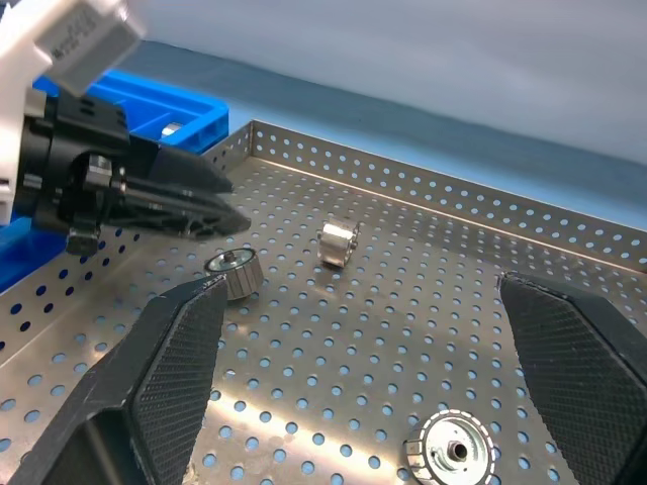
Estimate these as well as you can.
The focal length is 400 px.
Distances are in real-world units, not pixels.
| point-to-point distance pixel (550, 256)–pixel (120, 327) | 0.366 meters. |
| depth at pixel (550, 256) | 0.372 meters. |
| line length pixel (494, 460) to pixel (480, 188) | 0.240 meters. |
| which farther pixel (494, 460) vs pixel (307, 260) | Pixel (307, 260). |
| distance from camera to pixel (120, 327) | 0.249 meters. |
